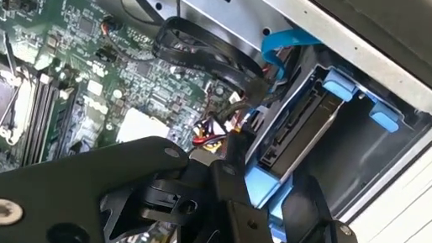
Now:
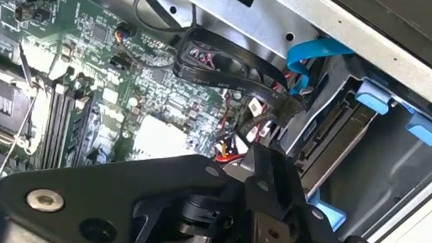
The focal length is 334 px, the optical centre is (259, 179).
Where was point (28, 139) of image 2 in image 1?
[11, 129]
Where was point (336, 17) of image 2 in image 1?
[302, 7]
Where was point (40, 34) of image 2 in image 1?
[27, 25]
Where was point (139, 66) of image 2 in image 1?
[124, 59]
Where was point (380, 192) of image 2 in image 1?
[350, 180]
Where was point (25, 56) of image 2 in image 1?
[11, 46]
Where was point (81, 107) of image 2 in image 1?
[65, 97]
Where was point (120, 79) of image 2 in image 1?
[105, 71]
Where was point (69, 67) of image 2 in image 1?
[55, 58]
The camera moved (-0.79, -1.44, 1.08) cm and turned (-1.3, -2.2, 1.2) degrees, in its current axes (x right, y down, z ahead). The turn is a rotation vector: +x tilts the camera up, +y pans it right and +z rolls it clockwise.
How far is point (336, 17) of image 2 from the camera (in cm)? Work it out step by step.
In image 1: (302, 7)
Lens distortion: small
With the camera's turn undone = (302, 7) rotated by (1.3, 2.2, -1.2) degrees = (312, -5)
Parallax in x = 312 - 336 = -24 px
Pixels from centre = 312 - 259 = 53 px
Depth = (focal length * move right - pixels from centre * move ahead) / parallax = (334 * (-0.79) - 53 * 1.08) / (-24) = (-263.86 - 57.24) / (-24) = -321.1 / (-24) = 13.4 cm
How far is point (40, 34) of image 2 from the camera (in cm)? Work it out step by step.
In image 1: (27, 25)
Lens distortion: small
With the camera's turn undone = (27, 25) rotated by (1.3, 2.2, -1.2) degrees = (40, 25)
Parallax in y = 25 - 34 = -9 px, too small to triangulate
Depth ~ 30.1 cm
